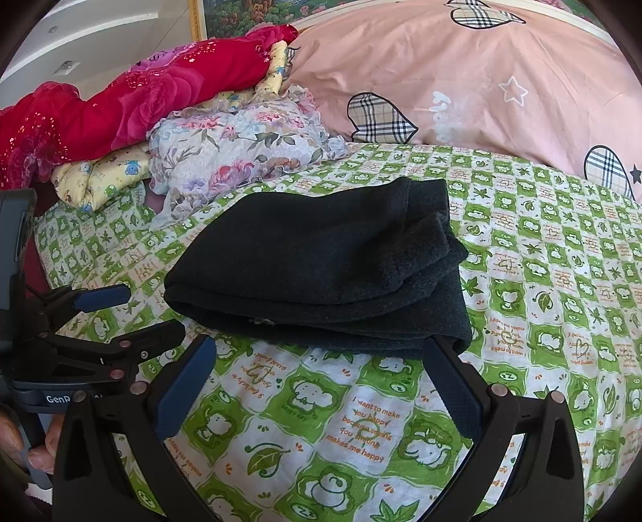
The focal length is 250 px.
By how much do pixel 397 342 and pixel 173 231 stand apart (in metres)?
0.348

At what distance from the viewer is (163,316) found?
21.2 cm

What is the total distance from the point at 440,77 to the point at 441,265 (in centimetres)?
44.3

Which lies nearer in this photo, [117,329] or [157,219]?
[117,329]

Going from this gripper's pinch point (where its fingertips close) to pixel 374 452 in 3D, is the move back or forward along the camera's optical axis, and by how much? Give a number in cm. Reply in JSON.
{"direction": "back", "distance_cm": 2.7}

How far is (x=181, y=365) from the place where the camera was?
7.6 centimetres

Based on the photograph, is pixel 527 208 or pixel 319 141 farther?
pixel 319 141

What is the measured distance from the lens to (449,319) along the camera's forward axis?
0.406 feet

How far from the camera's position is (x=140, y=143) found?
1.185ft

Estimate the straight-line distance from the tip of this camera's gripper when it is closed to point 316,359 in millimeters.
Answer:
41

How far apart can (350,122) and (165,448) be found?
25.10 inches

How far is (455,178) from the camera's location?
0.326 meters

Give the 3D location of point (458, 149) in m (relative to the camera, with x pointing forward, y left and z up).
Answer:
(0.376, -0.265, 0.218)

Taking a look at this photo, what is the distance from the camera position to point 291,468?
98 mm

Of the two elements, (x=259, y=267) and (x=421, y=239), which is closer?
(x=421, y=239)

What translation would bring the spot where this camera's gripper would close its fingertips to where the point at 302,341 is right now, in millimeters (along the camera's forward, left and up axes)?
(32, 12, -15)

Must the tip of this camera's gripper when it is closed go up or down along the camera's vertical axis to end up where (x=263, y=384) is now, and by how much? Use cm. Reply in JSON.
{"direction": "down", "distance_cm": 4.1}

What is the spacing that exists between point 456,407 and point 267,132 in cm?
53.5

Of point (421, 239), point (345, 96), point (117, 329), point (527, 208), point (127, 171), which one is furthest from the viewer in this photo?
point (345, 96)

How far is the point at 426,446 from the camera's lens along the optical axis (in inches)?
3.84

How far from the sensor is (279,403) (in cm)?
13.4

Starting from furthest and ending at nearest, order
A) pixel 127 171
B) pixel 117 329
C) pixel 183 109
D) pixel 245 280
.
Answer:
1. pixel 183 109
2. pixel 127 171
3. pixel 117 329
4. pixel 245 280

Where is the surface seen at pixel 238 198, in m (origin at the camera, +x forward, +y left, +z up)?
(0.404, 0.140, 0.116)

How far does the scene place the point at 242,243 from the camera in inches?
7.32

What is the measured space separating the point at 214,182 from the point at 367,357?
0.412 m

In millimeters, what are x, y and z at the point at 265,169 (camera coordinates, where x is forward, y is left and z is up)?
(461, 105, 191)

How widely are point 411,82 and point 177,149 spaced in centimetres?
47.3
